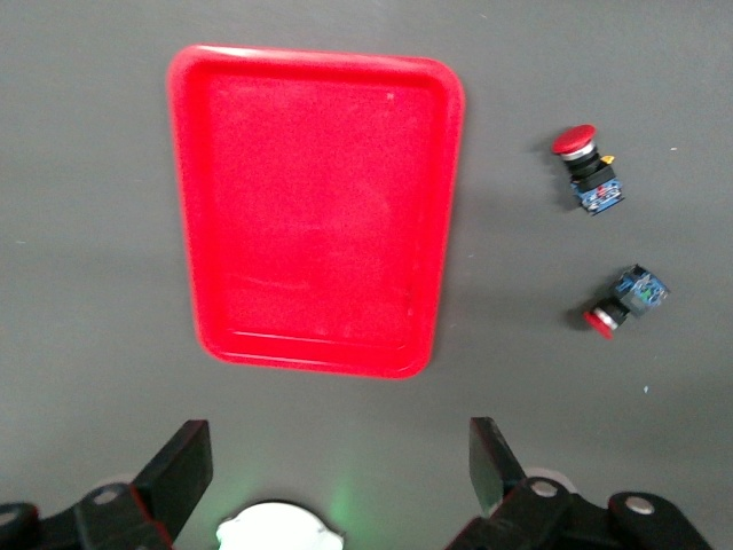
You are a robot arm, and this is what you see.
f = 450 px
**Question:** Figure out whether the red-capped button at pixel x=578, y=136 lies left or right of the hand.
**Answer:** Easy: right.

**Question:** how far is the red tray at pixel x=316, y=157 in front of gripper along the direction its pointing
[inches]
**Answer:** 11.5 inches in the pointing direction.

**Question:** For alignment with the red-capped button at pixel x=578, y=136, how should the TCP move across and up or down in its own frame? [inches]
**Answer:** You'd move 7.8 inches right and 6.7 inches up.

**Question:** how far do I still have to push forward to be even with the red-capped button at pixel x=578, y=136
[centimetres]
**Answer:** That'd be 24.9 centimetres.

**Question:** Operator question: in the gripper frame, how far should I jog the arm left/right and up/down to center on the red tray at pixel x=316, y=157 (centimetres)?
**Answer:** Shift 4.3 centimetres left and 15.9 centimetres up.

